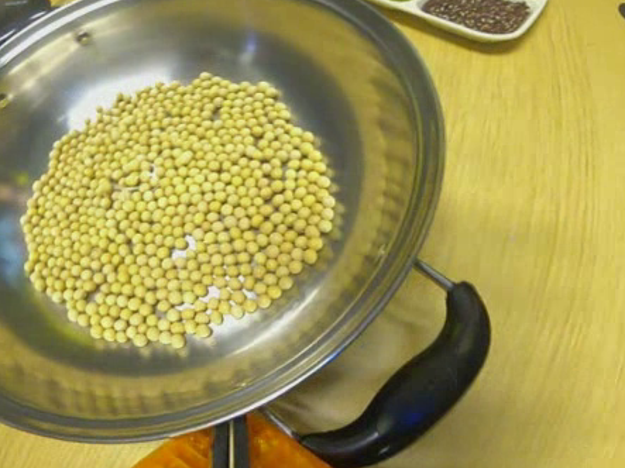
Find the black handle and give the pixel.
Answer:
(416,391)

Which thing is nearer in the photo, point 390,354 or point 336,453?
point 336,453

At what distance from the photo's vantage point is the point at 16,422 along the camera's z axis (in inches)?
4.35

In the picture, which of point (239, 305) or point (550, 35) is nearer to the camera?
point (239, 305)

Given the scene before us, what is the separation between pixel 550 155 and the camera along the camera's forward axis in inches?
9.42

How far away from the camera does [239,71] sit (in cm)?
22.8

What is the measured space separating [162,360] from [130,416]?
5.0 cm

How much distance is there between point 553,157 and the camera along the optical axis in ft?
0.783

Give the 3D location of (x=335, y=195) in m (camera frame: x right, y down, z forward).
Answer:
(0.010, -0.019, 0.198)

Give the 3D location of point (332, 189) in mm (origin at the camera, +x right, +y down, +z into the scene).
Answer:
(9, -22, 199)

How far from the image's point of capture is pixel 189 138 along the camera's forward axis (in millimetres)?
220

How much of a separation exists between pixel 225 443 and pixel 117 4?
25.1 cm

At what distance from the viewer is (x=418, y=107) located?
0.153 metres

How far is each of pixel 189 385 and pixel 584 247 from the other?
0.679ft

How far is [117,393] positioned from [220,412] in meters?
0.060

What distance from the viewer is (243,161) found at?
212 mm

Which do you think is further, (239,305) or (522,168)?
(522,168)

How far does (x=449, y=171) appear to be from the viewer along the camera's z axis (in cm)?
24.0
